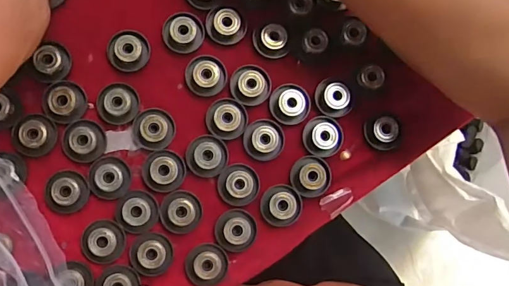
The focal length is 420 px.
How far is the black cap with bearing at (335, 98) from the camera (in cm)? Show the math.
Opposite edges: (334, 80), (334, 117)
Actual size: about 3.1 cm
Apparent size = 117 - 80 = 37 px
Distance from the camera = focal length * actual size / apparent size = 420 * 3.1 / 37 = 35.2 cm
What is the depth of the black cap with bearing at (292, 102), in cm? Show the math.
Opposite edges: (269, 105), (310, 105)
Actual size: about 3.3 cm
Apparent size = 310 - 269 = 41 px
Distance from the camera = focal length * actual size / apparent size = 420 * 3.3 / 41 = 33.8 cm
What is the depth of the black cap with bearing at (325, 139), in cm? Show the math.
Opposite edges: (322, 116), (322, 157)
Actual size: about 3.3 cm
Apparent size = 157 - 116 = 41 px
Distance from the camera = focal length * actual size / apparent size = 420 * 3.3 / 41 = 33.8 cm
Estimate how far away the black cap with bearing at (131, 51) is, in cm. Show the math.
Opposite edges: (107, 51), (150, 51)
Actual size: about 3.4 cm
Apparent size = 150 - 107 = 43 px
Distance from the camera = focal length * actual size / apparent size = 420 * 3.4 / 43 = 33.2 cm
